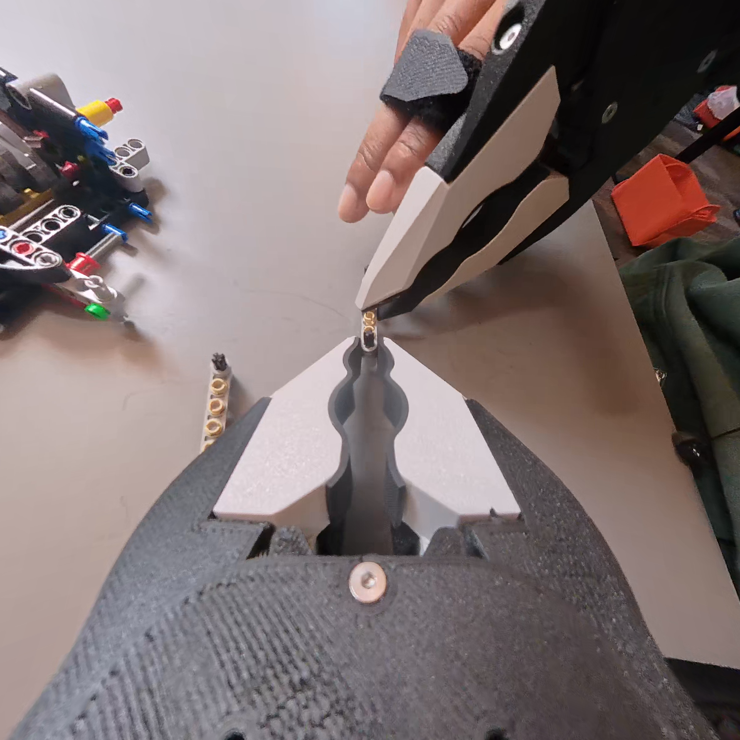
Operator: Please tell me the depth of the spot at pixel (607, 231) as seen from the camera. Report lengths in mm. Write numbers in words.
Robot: One thousand seven hundred seventy-six millimetres
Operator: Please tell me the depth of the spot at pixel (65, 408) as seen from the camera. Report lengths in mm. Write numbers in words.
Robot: One hundred fifteen millimetres
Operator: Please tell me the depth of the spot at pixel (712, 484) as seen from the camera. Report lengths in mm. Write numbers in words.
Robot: Two hundred eight millimetres
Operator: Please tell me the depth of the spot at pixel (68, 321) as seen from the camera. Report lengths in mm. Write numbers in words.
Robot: One hundred twenty-five millimetres
